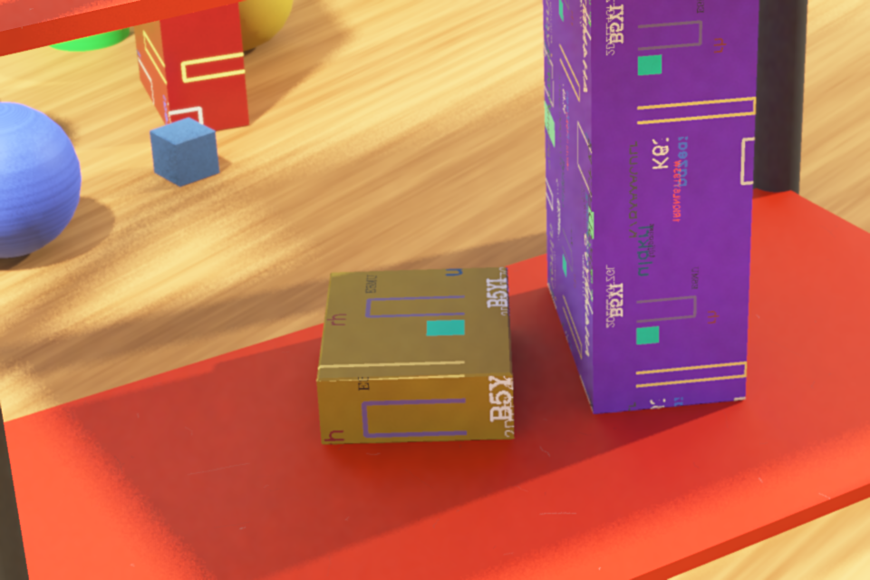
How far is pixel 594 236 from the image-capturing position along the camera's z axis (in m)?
0.708

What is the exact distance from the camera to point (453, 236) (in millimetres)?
889

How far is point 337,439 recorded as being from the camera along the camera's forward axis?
28.73 inches

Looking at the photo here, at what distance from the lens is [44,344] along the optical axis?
818 mm

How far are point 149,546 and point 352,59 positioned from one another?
45.4 cm

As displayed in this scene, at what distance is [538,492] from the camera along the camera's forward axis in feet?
2.293

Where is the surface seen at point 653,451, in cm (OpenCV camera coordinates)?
(7.7, 5.7, 71.9)

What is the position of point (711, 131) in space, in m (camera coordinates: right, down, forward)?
(0.094, -0.054, 0.695)

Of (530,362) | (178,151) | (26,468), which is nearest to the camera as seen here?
(26,468)

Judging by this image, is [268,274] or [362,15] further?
[362,15]

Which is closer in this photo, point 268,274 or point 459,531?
point 459,531

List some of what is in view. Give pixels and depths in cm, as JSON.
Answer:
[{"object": "block", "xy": [184, 151], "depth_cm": 94.0}]

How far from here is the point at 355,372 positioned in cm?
72.2

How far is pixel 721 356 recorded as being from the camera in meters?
0.736

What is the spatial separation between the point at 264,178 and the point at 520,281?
6.63 inches

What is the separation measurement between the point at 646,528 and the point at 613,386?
7.5cm

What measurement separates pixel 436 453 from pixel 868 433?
6.02 inches

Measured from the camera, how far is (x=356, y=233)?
2.939 feet
